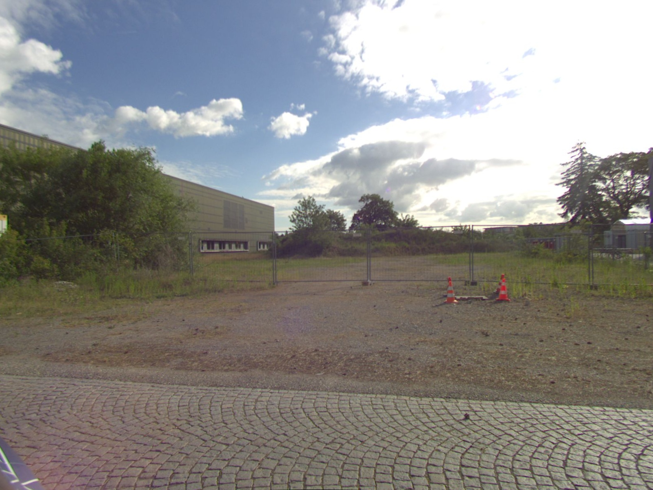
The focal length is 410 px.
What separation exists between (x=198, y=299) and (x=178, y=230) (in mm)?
11909

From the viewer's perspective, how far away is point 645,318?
7.73 m

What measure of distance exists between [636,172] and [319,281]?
83447 millimetres

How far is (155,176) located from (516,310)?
17028mm

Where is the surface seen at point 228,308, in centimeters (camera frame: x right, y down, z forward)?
(-243, 153, 1009)

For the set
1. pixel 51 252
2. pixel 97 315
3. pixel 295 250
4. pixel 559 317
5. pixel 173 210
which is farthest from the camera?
pixel 295 250

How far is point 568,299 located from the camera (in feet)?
32.7

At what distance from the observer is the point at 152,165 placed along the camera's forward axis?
65.5 feet

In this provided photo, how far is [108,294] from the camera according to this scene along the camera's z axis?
1211cm

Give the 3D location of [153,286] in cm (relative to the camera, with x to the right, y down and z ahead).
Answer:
(-583, 136, 1361)

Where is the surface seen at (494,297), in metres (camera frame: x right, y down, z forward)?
(4.26, 1.31, 10.42)

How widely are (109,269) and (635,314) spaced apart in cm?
1673

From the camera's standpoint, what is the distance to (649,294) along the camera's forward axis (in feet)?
35.6

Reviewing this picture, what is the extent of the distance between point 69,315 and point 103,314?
689 mm

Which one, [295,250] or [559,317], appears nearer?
[559,317]

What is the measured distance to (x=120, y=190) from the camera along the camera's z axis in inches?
775

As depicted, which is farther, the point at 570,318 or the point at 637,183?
the point at 637,183

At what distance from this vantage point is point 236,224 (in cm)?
6951

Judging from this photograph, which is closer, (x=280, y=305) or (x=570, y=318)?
(x=570, y=318)

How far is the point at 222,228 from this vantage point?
211 feet

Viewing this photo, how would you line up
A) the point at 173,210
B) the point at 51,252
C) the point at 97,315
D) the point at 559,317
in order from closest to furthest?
1. the point at 559,317
2. the point at 97,315
3. the point at 51,252
4. the point at 173,210

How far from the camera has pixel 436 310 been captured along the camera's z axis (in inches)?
349

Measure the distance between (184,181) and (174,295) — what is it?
144 ft
